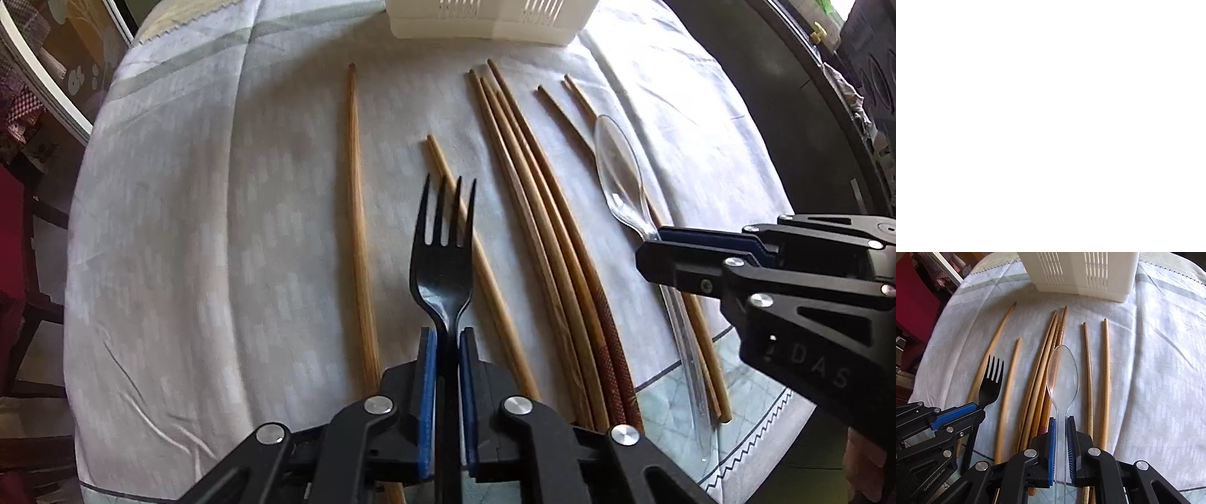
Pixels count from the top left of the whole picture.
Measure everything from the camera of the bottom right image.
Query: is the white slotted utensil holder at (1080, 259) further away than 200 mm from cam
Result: No
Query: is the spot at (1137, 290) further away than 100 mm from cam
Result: Yes
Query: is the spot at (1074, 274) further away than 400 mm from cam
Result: No
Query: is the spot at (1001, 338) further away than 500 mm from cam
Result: No
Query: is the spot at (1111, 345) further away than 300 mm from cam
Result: No
